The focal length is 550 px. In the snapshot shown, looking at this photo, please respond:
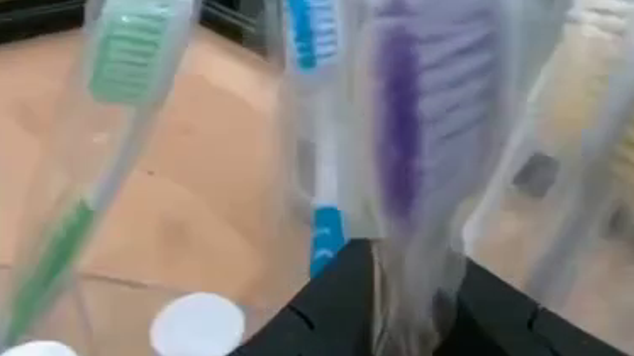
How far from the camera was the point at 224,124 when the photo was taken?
39.2 cm

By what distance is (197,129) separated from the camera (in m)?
0.386

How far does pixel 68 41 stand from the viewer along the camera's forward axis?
0.492 metres

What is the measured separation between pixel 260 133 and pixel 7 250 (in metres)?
0.170

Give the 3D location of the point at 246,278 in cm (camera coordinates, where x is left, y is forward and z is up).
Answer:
(3.4, 27.3, -4.9)

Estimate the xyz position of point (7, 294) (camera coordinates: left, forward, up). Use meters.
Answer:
(0.141, 0.257, -0.053)

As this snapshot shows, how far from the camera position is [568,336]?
0.066 m

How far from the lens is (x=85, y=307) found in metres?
0.254

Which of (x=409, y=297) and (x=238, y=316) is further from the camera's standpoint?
(x=238, y=316)

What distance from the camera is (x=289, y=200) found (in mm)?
324

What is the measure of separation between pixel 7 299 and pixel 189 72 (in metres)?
0.250

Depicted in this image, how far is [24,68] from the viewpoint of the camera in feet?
1.458

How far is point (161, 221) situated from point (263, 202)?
57 millimetres

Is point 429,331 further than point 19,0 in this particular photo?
No

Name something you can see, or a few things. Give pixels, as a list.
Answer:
- wrapped purple toothbrush (421, 78)

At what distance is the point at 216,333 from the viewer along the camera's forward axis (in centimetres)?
13.0

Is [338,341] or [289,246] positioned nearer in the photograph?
[338,341]

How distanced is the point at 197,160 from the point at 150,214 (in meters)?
0.058
